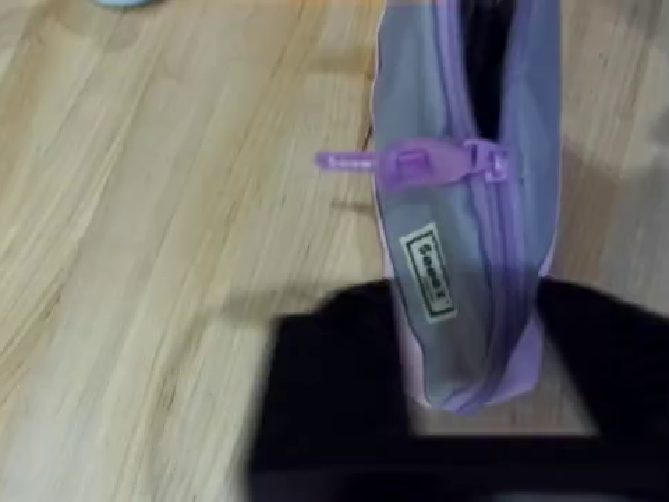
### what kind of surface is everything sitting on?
a light wood-grain surface

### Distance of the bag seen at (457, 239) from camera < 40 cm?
Yes

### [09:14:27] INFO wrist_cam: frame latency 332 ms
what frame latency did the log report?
the log reported a frame latency of 332 ms.

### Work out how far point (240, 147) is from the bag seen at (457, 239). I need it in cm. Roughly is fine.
15

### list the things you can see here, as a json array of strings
["grey and purple zippered pouch", "black gripper fingers", "wooden surface", "light blue object at the top edge"]

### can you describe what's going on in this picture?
a grey pouch with a partly open purple zipper and a small label is on a pale wooden surface, with dark, blurry gripper fingers on either side of its near end. a bit of something light blue pokes in at the top left edge.

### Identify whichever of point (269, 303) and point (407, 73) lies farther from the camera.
point (269, 303)

